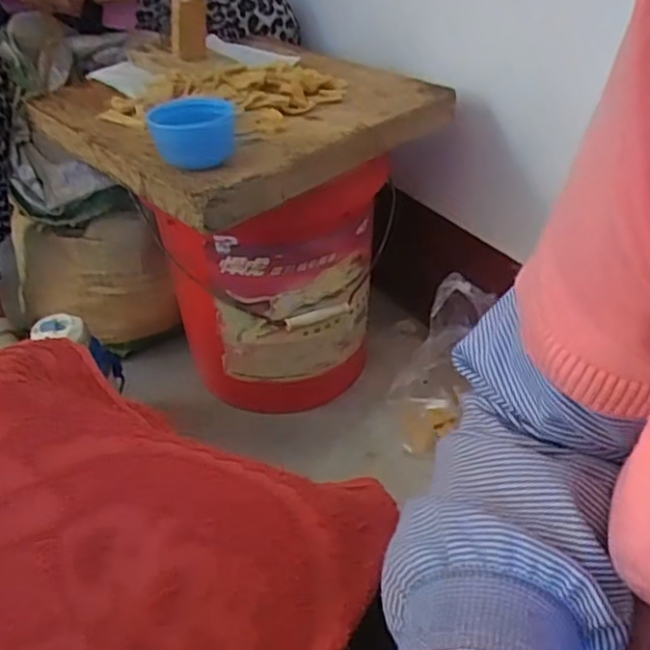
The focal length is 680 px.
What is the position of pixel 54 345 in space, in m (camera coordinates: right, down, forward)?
(-0.149, 0.011, 0.373)

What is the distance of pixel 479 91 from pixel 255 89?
629 millimetres

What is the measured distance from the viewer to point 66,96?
83.5 cm

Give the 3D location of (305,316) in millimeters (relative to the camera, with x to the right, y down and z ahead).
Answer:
(-24, -10, 837)

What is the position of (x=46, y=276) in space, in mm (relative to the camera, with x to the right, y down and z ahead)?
(-422, -74, 1029)

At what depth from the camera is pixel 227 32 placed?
3.478ft

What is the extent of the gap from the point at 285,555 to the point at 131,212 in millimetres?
741

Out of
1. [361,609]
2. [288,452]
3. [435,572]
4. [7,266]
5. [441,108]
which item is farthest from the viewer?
[7,266]

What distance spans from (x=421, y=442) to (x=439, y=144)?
0.36m

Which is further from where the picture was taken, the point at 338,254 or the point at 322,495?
the point at 338,254

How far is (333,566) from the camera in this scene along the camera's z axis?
31.8 cm

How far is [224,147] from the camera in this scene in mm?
651

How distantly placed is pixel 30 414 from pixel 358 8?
813 millimetres

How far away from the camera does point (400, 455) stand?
2.821ft

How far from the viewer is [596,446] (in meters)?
0.27

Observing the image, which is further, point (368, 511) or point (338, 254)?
point (338, 254)

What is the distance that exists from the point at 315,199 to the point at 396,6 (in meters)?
0.41

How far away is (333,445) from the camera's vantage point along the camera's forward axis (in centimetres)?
88.9

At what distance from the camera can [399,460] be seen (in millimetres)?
857

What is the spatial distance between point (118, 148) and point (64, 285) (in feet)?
1.27

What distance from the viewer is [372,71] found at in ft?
2.92

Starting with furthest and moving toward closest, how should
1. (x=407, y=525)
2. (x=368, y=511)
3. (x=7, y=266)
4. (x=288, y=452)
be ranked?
(x=7, y=266) → (x=288, y=452) → (x=368, y=511) → (x=407, y=525)

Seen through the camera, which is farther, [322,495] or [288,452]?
[288,452]
